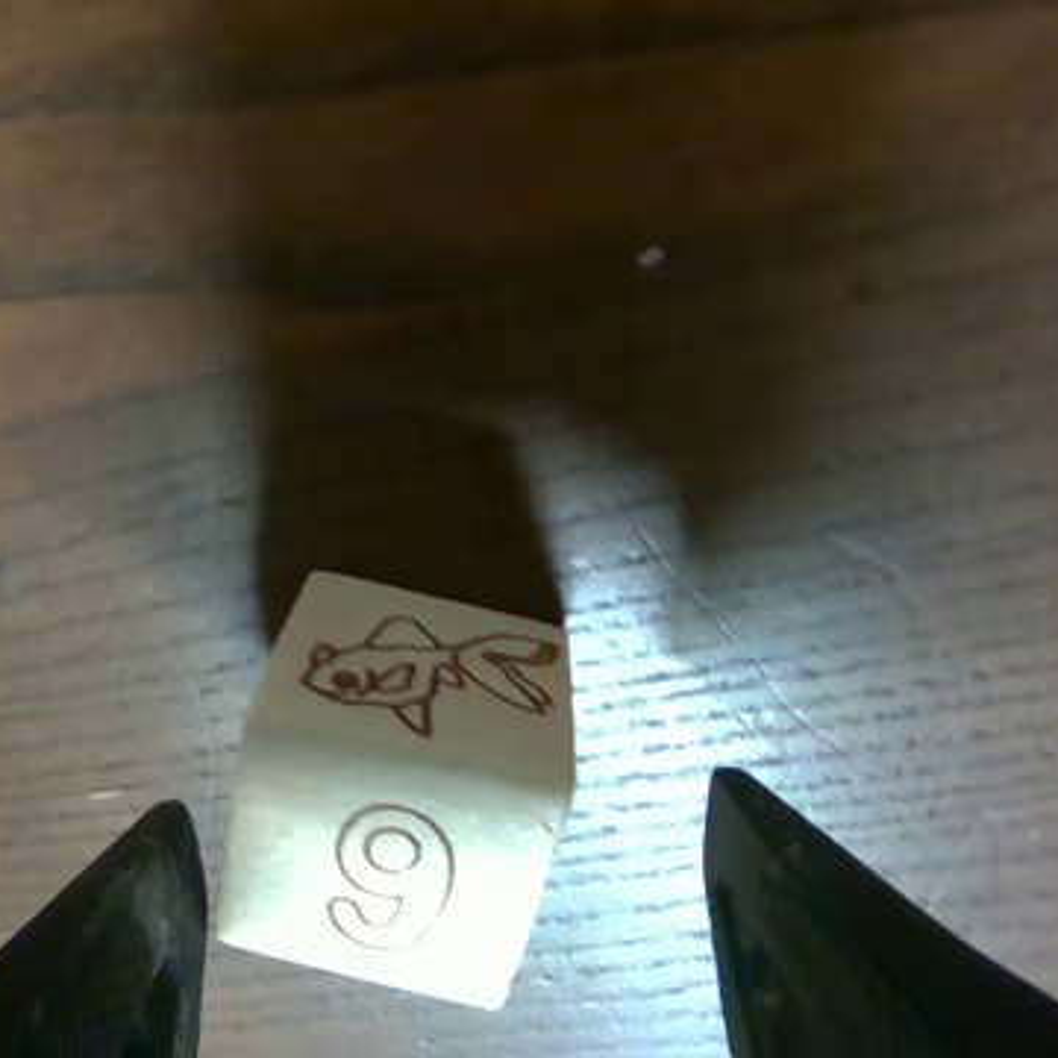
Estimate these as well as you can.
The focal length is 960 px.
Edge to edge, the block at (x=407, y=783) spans 3.1 cm.
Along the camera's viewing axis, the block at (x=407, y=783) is 9.2 cm out.
